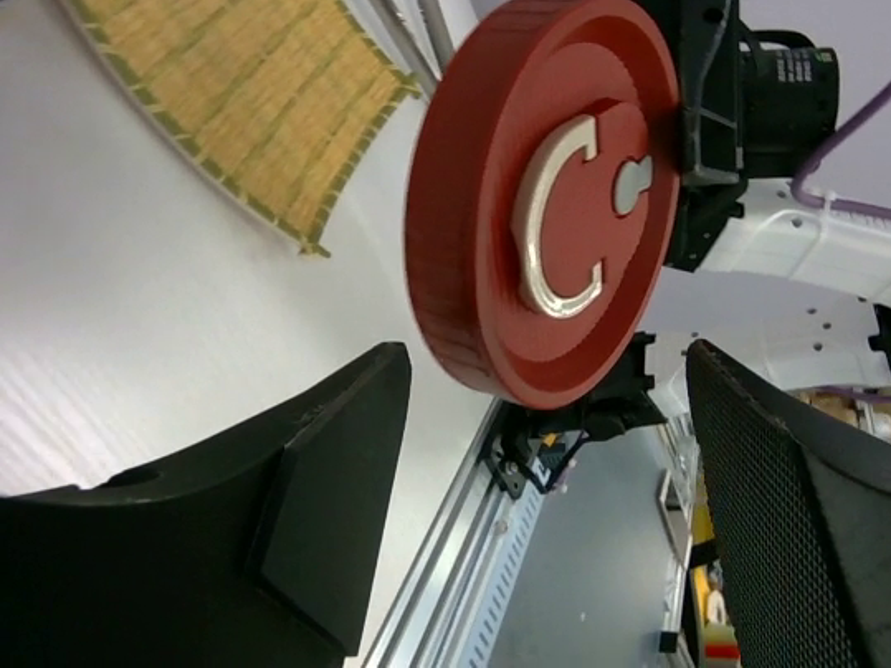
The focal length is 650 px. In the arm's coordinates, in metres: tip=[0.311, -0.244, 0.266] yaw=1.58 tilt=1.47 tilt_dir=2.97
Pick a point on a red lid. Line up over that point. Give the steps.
Red lid: at (556, 96)
Spot straight below the gripper: (496, 364)
Gap right in the image: about -0.015 m (measured in the arm's xy plane; from this camera angle, the point appears right of the landing spot)
Gap up in the image: about 0.062 m
Image right, in the arm's axes = (cos(yaw), sin(yaw)) = (cos(1.58), sin(1.58)) = (-0.009, 1.000)
Image up, in the arm's axes = (-sin(yaw), cos(yaw)) = (-1.000, -0.009)
Move = gap right * image right + gap up * image up = -0.015 * (-0.009, 1.000) + 0.062 * (-1.000, -0.009) = (-0.062, -0.016) m
Target = tip + move = (0.311, -0.244) + (-0.062, -0.016) = (0.249, -0.260) m
Length of the move = sqrt((-0.062)^2 + (-0.016)^2) = 0.064 m
Lined up already (within 0.02 m)? 0.064 >= 0.02, so no
